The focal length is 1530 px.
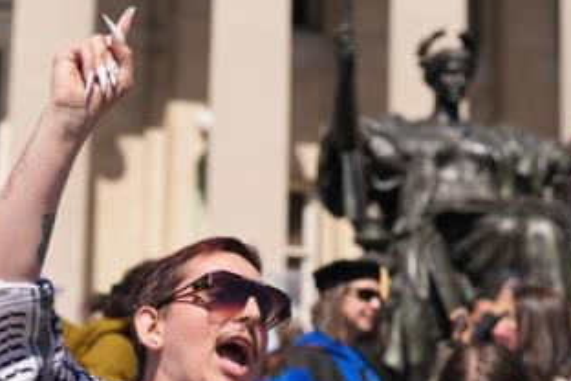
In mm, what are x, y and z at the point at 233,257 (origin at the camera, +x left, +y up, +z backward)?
(100, -128, -2932)

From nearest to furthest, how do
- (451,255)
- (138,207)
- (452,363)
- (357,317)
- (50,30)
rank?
(452,363)
(357,317)
(451,255)
(50,30)
(138,207)

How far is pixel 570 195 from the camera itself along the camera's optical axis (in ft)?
36.1

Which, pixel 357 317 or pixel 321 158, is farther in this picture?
pixel 321 158

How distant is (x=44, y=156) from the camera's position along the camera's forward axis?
252 cm

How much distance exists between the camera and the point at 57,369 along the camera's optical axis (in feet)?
8.35

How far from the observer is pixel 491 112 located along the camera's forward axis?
87.5 ft

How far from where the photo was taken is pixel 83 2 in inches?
823

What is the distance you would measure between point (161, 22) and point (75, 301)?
6.84 metres

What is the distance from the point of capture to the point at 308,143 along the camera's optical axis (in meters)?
25.5

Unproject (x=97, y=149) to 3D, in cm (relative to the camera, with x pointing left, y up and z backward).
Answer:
(298, 65, -2418)

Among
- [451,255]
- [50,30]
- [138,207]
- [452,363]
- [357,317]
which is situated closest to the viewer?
[452,363]

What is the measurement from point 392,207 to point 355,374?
16.3ft

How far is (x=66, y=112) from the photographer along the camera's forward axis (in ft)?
8.37

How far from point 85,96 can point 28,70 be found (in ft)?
59.9

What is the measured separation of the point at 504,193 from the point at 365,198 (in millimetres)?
1048

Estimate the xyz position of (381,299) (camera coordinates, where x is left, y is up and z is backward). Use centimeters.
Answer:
(-41, -46, -650)

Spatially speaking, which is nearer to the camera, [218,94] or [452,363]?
[452,363]

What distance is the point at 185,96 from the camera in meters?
24.8

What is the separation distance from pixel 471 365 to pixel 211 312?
5.02 ft

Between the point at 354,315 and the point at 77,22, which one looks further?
the point at 77,22

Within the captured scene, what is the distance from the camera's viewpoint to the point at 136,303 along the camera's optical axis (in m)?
3.05

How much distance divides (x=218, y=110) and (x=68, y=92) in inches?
736
